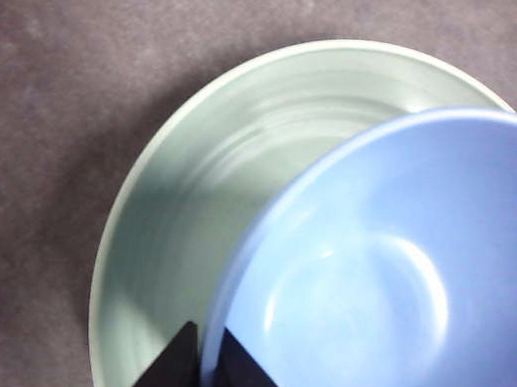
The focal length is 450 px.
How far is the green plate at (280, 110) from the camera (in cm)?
16.1
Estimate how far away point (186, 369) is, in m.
0.094
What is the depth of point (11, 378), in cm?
15.7
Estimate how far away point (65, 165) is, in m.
0.168
